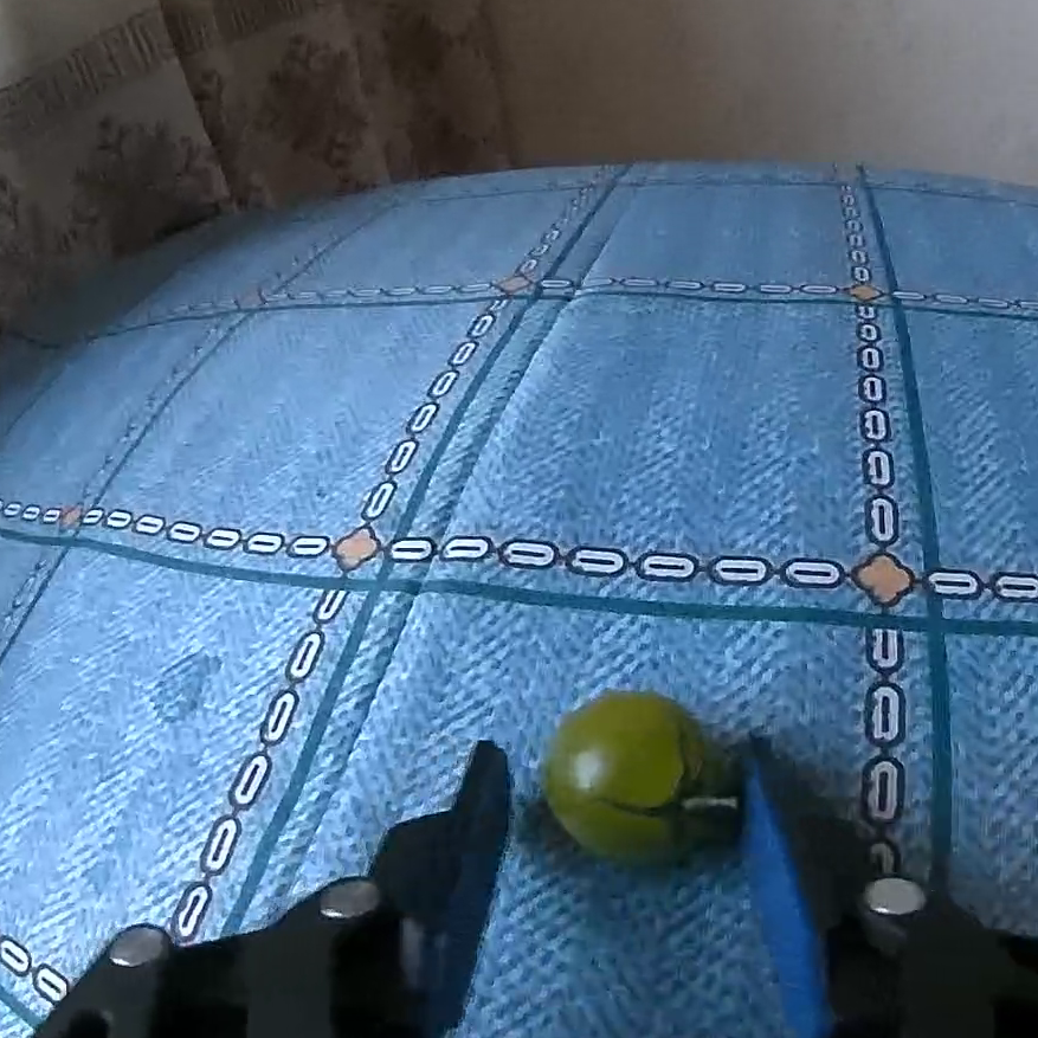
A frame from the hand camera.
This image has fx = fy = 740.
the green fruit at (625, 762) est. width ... 2.4 centimetres
